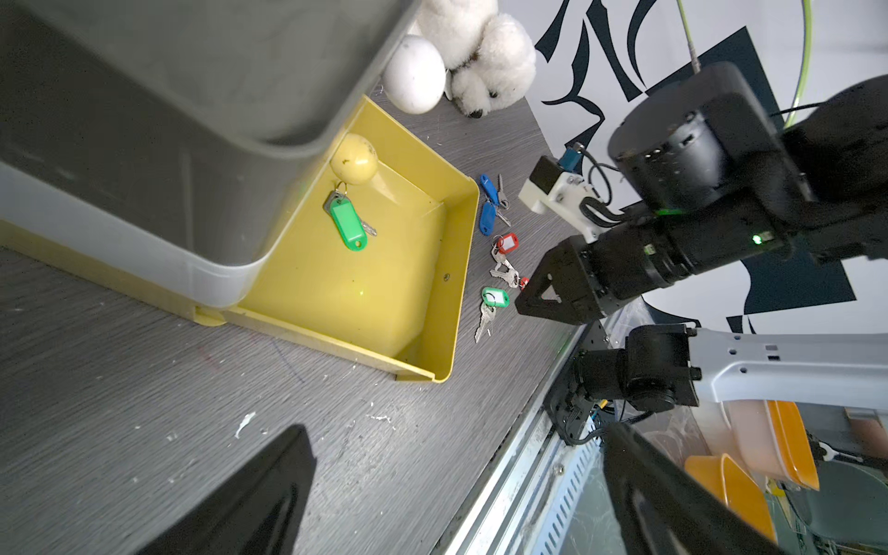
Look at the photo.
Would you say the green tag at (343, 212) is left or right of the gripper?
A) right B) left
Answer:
B
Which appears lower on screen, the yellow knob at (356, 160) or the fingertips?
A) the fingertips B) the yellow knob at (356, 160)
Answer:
A
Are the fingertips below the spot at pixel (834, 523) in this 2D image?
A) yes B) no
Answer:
B
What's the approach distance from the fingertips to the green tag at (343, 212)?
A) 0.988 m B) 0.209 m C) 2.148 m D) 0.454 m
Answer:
B
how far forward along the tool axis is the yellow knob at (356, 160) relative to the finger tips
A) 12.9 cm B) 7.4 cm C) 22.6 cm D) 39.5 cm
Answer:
C
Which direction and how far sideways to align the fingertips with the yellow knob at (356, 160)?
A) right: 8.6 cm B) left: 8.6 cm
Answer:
B
